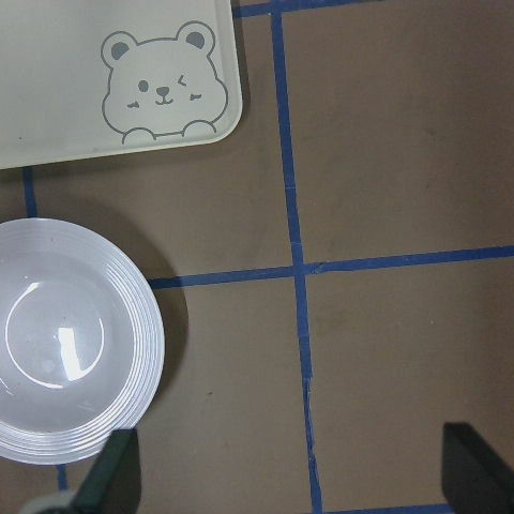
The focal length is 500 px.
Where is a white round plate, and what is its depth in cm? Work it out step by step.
Location: (42, 345)
Opposite edges: (21, 461), (67, 222)
Size in the image = sqrt((67 - 21)^2 + (461 - 222)^2) = 243 px
Physical size: about 22.7 cm
Depth = focal length * physical size / size in the image = 500 * 22.7 / 243 = 46.7 cm
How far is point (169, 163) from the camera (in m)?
0.46
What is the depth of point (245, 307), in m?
0.47
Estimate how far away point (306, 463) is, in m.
0.48
